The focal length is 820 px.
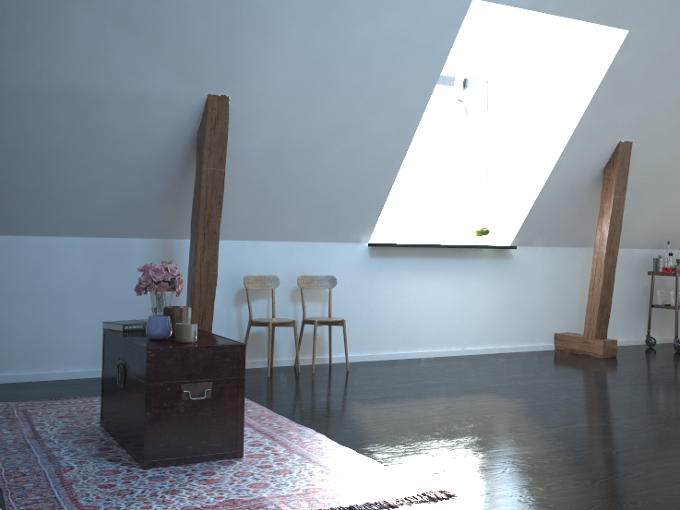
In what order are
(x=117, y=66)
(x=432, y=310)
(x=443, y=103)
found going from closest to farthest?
(x=117, y=66) < (x=432, y=310) < (x=443, y=103)

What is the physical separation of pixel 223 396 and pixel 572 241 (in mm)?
4834

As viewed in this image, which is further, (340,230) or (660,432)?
(340,230)

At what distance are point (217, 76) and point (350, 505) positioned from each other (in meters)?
3.09

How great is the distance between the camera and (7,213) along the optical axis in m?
5.33

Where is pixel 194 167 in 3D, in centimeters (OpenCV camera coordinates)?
(-98, -59, 555)

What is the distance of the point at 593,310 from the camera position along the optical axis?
706 centimetres

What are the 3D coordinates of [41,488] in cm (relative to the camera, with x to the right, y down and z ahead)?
(-110, 86, 313)

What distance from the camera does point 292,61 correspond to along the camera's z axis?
5.23 meters

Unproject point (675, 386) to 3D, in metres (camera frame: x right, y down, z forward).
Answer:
(2.30, 0.90, 5.51)

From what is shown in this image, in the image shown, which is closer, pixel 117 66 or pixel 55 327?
pixel 117 66

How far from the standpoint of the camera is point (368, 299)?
6627 millimetres

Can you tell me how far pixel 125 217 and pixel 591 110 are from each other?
3.68m

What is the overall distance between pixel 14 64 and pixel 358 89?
2.14m

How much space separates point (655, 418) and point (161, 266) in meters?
2.78

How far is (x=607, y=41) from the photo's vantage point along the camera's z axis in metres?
6.18

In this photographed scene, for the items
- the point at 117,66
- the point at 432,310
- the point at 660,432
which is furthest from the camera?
the point at 432,310

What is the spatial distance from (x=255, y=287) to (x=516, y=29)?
2753 mm

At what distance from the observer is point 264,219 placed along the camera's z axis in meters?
6.07

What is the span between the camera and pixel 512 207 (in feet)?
23.7

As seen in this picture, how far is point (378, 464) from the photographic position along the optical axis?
3.47m

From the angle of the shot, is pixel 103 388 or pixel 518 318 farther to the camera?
pixel 518 318

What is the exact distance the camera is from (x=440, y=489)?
3138 millimetres
